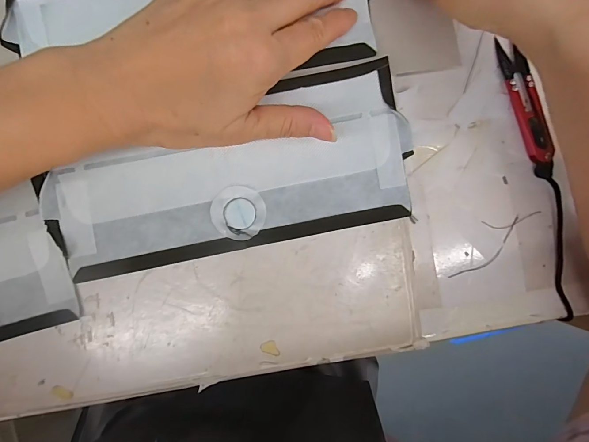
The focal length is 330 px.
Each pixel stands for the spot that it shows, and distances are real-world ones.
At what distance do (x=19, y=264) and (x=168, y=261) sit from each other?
9.6 centimetres

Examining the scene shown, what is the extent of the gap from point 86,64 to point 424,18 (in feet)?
0.70

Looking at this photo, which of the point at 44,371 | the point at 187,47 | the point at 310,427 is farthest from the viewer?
the point at 310,427

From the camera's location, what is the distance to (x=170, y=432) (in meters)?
0.24

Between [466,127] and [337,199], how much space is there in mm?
124

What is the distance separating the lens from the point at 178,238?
22.2cm

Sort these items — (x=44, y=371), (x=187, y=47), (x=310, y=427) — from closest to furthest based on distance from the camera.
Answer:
(x=187, y=47)
(x=44, y=371)
(x=310, y=427)

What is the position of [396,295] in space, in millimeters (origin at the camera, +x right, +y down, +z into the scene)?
(72, 52, 229)

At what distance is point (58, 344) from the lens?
8.50 inches

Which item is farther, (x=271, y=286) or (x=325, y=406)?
(x=325, y=406)

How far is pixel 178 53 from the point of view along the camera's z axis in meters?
0.17

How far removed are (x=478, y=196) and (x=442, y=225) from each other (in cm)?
3.7

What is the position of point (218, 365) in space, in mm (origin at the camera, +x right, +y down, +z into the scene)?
(-53, 100, 225)

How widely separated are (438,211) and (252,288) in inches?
6.20

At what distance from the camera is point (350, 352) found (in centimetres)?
23.0

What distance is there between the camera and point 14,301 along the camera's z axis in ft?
0.71

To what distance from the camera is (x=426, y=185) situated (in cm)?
25.8

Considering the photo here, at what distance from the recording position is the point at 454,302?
0.26 metres

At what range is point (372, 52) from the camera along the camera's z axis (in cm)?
22.1

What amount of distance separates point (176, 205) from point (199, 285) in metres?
0.06

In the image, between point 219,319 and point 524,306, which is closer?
point 219,319

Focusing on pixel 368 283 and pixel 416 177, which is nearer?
pixel 368 283

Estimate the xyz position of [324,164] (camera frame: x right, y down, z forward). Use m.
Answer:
(0.021, -0.039, 0.227)
